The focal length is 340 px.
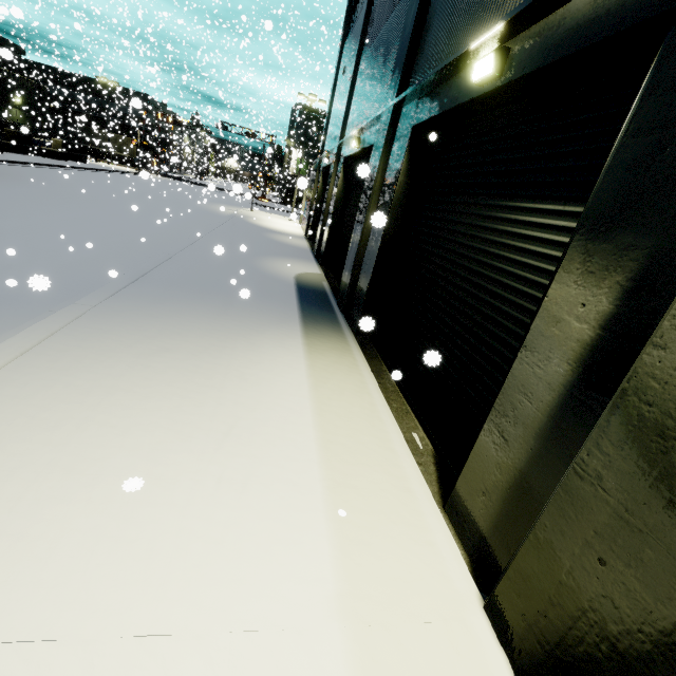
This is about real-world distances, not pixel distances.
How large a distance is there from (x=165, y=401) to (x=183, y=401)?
0.20 meters

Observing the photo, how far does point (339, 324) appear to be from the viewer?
324 inches

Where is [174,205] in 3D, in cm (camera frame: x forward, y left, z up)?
(2422, 1169, 950)

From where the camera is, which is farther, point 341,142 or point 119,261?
point 341,142

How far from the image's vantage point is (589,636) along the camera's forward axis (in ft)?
6.33

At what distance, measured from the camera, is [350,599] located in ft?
8.38

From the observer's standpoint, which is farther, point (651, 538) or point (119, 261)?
point (119, 261)

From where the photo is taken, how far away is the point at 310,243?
69.8ft

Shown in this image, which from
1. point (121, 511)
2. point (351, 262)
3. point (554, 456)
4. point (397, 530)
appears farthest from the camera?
point (351, 262)

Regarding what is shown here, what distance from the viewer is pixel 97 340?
5.05 metres

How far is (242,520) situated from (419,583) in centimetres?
158

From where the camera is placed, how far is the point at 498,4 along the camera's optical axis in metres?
4.28

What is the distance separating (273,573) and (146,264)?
8640 millimetres

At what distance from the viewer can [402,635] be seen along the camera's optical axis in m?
2.42

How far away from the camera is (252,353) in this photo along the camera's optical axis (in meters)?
5.82

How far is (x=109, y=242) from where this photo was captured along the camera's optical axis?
11211mm

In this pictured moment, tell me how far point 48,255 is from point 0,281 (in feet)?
7.84

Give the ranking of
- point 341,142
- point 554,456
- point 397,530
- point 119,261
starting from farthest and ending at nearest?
point 341,142, point 119,261, point 397,530, point 554,456

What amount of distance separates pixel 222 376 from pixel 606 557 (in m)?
4.46

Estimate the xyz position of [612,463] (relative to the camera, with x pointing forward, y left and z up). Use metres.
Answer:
(1.96, -1.59, -0.72)

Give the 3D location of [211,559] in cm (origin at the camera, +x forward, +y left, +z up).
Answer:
(260, 97, -170)

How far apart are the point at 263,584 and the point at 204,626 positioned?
0.44 meters
